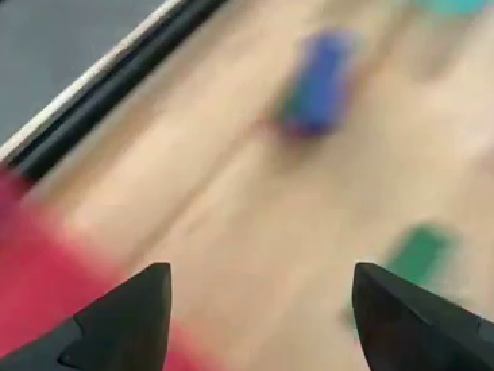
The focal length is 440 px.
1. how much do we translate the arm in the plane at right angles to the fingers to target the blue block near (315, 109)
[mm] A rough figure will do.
43 right, 21 up
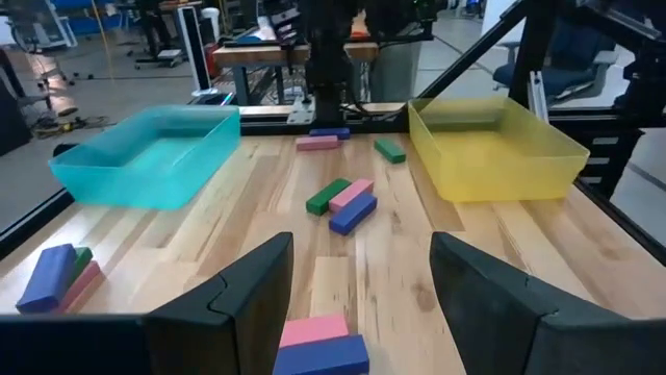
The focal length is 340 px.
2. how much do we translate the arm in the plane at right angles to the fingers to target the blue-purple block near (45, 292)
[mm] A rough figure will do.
256 left, 122 down
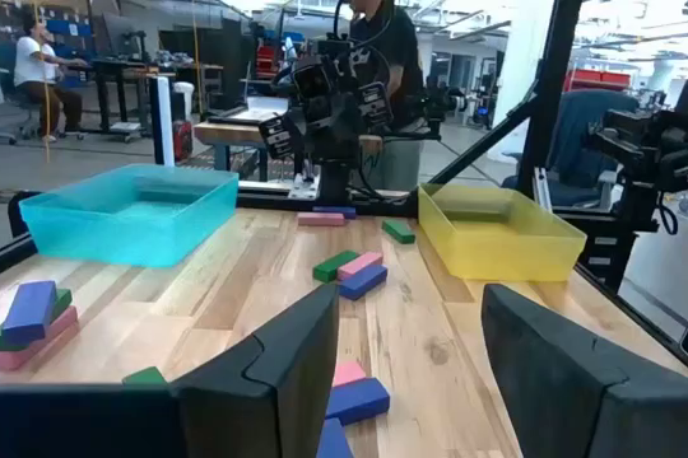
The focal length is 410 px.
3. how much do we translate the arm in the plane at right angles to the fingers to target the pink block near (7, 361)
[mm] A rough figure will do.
301 left, 149 down
